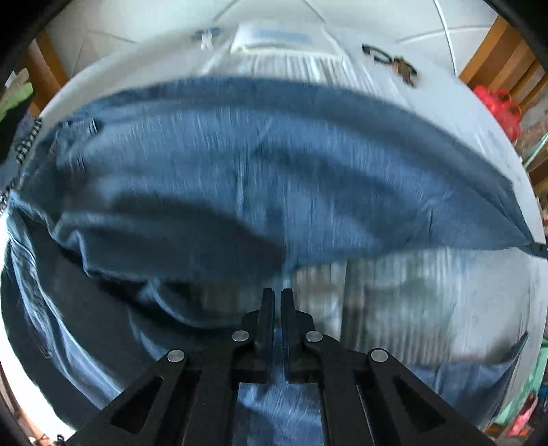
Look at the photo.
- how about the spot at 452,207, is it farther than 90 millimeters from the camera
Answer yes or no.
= yes
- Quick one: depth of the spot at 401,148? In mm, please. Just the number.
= 164
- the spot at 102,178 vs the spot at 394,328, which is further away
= spot at 102,178
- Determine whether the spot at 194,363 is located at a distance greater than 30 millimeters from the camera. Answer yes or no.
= yes
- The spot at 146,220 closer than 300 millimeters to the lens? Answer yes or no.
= yes
